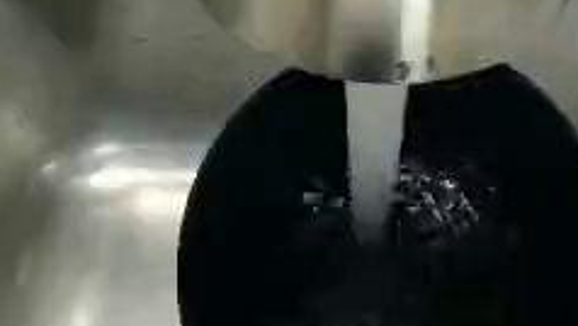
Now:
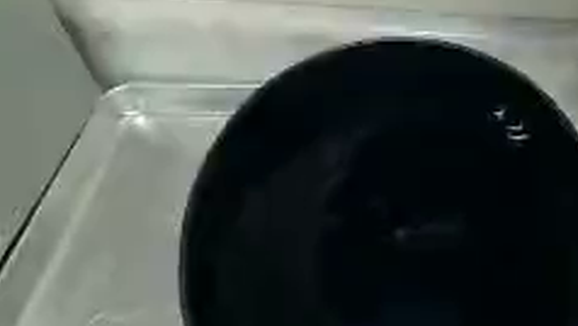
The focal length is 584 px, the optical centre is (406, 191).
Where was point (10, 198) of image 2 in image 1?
out of view
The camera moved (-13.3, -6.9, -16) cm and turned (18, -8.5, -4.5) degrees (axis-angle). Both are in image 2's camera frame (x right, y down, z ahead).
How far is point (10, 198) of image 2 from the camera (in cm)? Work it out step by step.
Match in image 1: out of view, so can't triangulate
Depth by eye ≈ 44.3 cm
